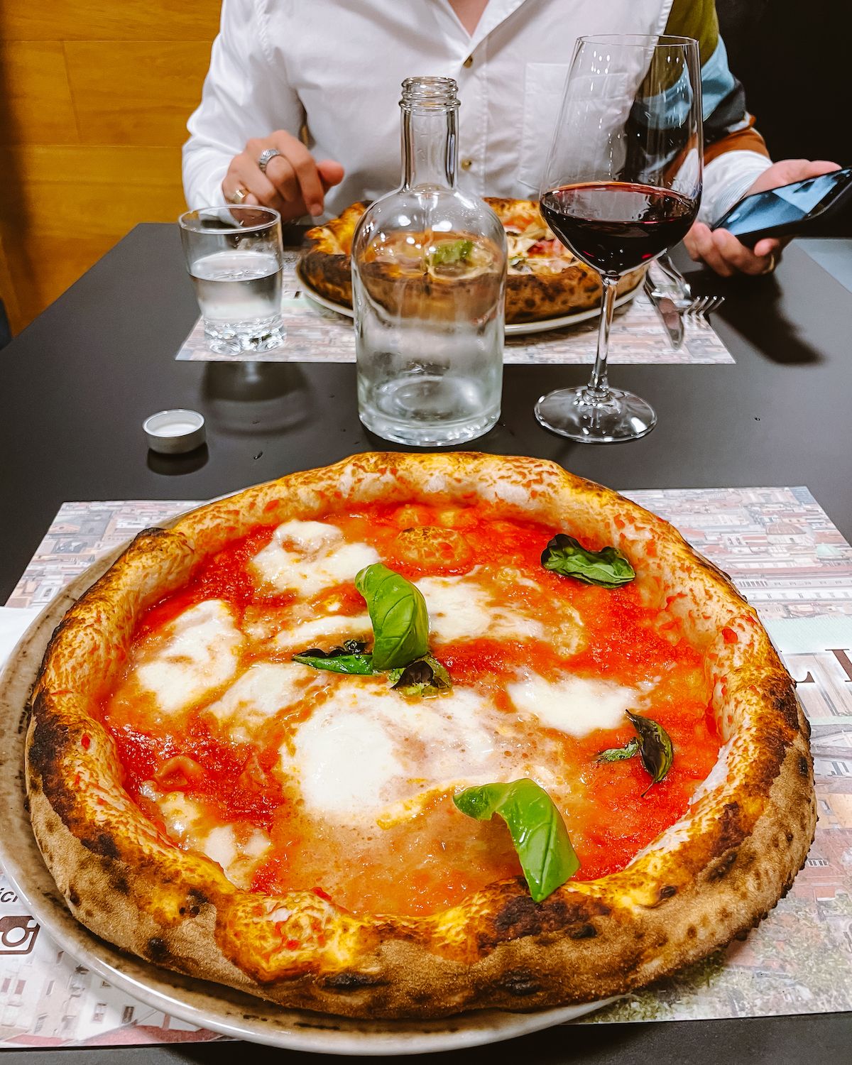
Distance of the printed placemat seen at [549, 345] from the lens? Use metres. approximately 0.961 m
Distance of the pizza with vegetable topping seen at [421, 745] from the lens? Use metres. approximately 0.598 m
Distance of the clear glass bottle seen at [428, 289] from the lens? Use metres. approximately 0.834 m
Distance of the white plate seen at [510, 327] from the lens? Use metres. approximately 0.948 m
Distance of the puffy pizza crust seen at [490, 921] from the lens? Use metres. approximately 0.526 m
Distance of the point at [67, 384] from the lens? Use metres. approximately 0.903 m
